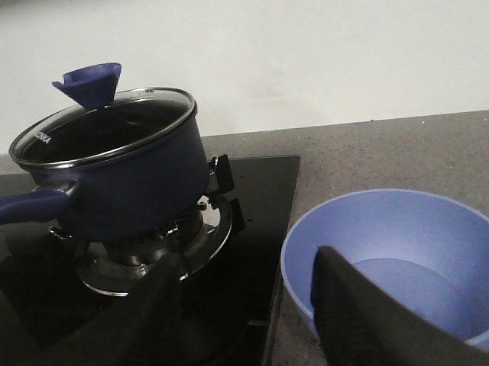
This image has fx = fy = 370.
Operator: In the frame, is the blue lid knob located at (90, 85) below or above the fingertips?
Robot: above
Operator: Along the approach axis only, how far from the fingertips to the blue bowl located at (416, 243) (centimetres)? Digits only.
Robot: 17.4
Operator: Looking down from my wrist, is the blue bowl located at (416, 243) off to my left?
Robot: no
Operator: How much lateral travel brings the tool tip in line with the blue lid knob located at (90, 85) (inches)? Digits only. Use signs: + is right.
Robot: -5.3
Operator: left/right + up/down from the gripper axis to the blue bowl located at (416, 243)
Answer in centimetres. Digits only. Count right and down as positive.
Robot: (14.3, 9.3)
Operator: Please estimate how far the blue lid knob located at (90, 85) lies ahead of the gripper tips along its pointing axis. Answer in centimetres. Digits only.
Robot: 24.0
